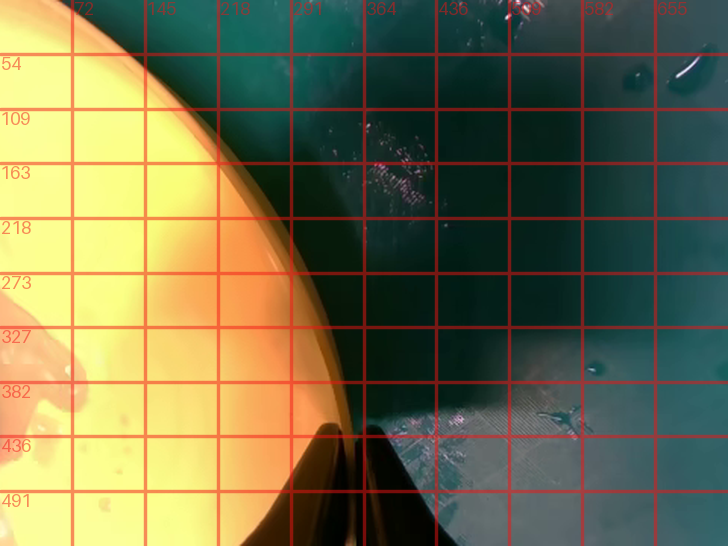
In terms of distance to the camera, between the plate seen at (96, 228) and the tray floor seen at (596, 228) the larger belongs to the plate.
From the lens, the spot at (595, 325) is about 4 in away.
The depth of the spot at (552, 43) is 3 in.
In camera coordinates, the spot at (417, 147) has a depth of 3 in.
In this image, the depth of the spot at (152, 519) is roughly 5 in.
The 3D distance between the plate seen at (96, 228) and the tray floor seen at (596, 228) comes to 4 in.
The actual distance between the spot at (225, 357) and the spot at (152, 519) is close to 2 in.
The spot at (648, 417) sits 4 in from the camera.
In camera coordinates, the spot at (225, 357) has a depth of 4 in.
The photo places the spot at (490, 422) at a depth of 4 in.
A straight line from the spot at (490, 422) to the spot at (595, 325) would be 1 in long.
